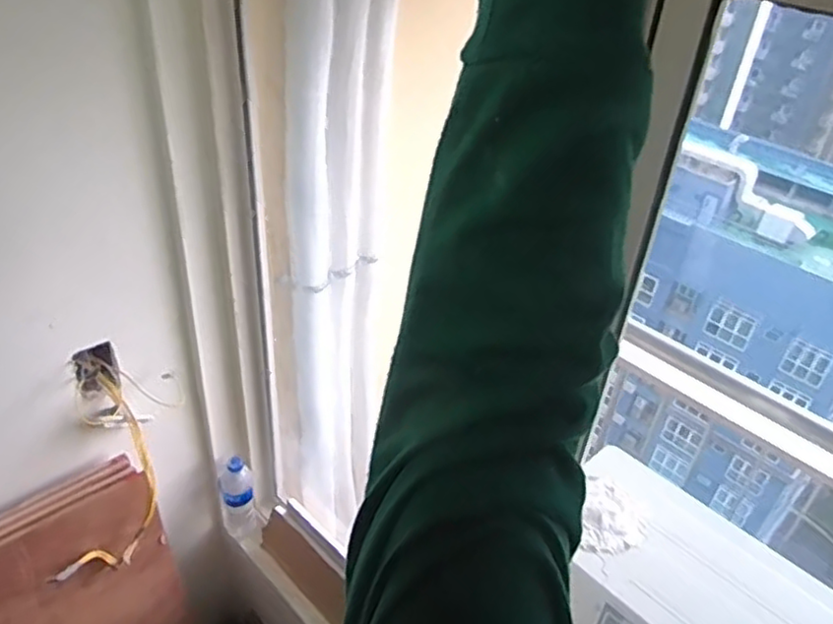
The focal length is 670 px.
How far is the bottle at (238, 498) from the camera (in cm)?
135.9
